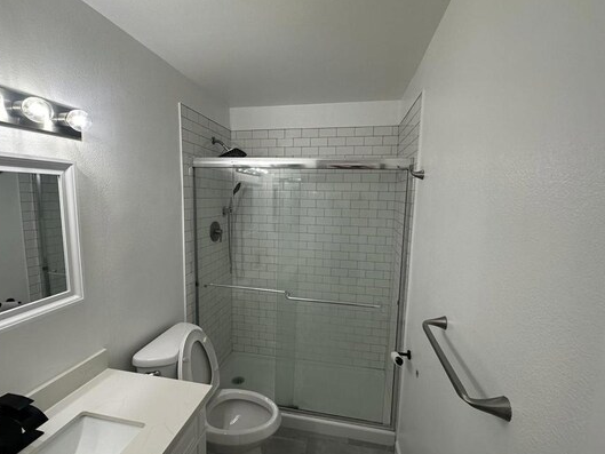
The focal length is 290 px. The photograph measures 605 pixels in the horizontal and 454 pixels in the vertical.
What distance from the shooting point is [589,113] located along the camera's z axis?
0.49 meters

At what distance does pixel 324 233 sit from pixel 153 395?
67.9 inches

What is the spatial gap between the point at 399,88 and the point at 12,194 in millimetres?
2347

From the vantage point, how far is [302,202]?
2.48 meters

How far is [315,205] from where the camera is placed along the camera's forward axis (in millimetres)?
2511

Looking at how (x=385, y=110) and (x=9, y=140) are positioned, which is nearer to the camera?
(x=9, y=140)

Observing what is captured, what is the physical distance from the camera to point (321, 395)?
235 cm

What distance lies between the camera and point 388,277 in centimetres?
241

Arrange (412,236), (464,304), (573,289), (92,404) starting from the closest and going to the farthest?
(573,289), (464,304), (92,404), (412,236)

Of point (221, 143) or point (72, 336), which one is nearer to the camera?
point (72, 336)

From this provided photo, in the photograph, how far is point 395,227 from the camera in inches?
95.4

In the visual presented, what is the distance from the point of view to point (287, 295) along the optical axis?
8.04ft

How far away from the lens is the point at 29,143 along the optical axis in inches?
40.9

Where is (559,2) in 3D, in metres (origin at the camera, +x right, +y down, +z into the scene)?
(0.49, -0.42, 0.58)

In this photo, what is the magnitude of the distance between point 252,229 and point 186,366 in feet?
4.42

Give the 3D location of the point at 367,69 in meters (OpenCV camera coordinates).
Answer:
(0.42, -1.02, 1.91)

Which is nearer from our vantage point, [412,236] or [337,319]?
[412,236]

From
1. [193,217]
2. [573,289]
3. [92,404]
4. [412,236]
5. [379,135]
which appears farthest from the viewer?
[379,135]

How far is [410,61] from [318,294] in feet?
5.88

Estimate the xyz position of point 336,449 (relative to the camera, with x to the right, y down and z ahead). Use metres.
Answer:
(0.24, 1.60, 2.04)

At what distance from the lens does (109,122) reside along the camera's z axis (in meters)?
1.39

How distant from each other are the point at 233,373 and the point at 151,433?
1688mm

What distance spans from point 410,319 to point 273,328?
4.20 ft
